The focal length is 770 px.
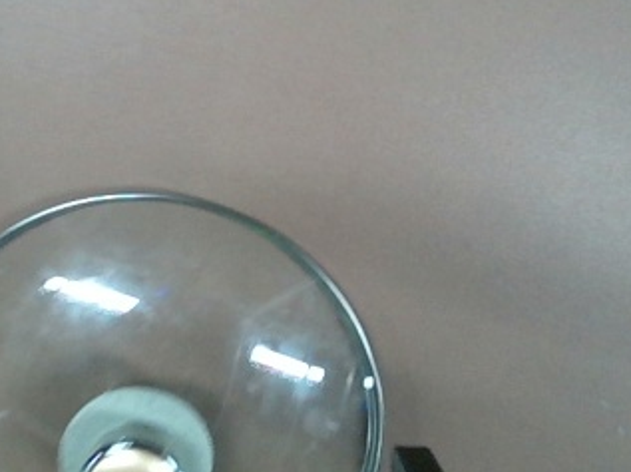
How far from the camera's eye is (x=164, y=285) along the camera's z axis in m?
0.376

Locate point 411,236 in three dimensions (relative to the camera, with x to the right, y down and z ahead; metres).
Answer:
(0.046, 0.000, 0.390)

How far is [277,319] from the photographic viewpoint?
387mm

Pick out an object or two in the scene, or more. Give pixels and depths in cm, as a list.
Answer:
- lid (208, 307): 38.1 cm

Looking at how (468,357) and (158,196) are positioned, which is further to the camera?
(468,357)

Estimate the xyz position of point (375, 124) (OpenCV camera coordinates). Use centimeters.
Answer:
(2.8, -5.4, 37.7)

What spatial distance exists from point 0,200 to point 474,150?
0.760 feet

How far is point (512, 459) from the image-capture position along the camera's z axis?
422 millimetres

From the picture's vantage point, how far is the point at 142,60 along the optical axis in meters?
0.355

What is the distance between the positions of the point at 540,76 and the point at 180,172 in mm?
179

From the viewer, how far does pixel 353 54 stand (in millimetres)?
369

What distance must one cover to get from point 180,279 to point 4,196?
0.311ft

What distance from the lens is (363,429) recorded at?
402 millimetres

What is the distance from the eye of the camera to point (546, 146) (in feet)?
1.282

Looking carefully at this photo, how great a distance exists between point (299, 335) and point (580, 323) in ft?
0.467

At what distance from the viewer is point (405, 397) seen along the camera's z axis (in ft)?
1.335

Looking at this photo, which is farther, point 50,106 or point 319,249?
point 319,249

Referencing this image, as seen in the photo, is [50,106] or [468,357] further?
[468,357]
